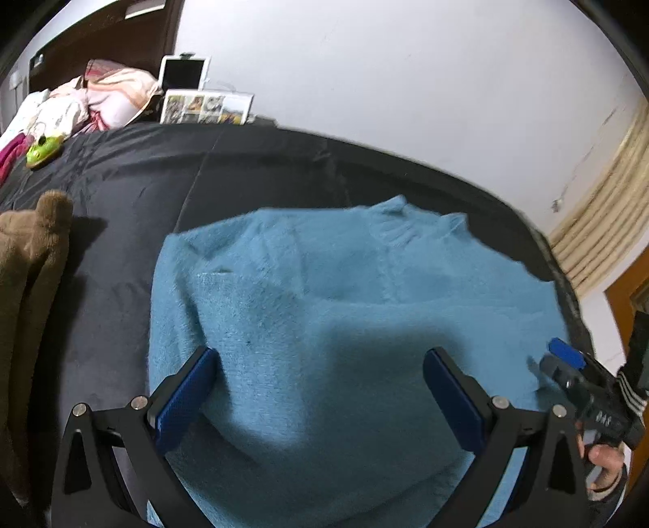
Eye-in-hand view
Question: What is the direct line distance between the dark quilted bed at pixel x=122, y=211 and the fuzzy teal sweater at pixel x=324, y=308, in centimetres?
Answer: 20.0 centimetres

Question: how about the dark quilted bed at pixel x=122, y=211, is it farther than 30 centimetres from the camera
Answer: No

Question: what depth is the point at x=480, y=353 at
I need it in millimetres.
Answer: 163 millimetres

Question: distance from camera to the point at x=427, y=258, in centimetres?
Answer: 21.4 centimetres

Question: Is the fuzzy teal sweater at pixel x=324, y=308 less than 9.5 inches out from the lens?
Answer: Yes

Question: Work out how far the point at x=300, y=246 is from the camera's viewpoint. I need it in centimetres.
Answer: 17.3 centimetres

